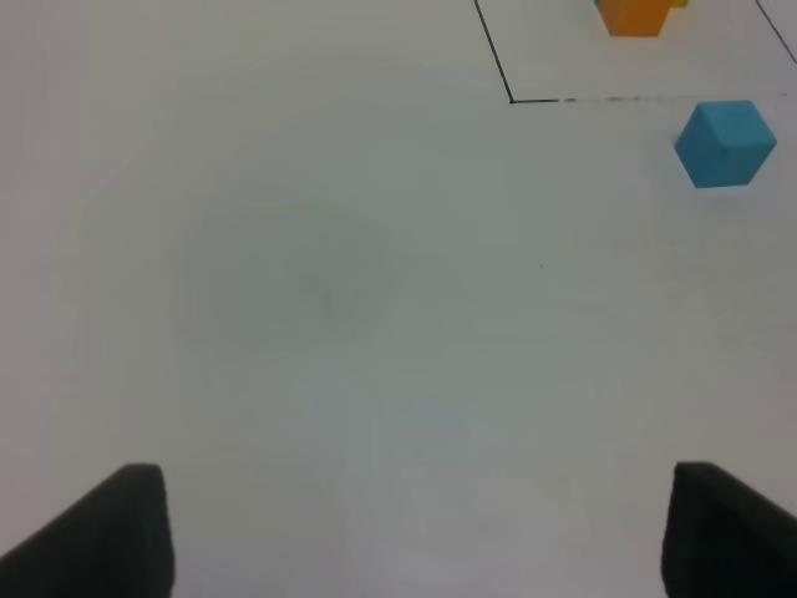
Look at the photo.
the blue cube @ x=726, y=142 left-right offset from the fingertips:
right by 7.7in
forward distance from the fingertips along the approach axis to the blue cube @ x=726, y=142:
14.3in
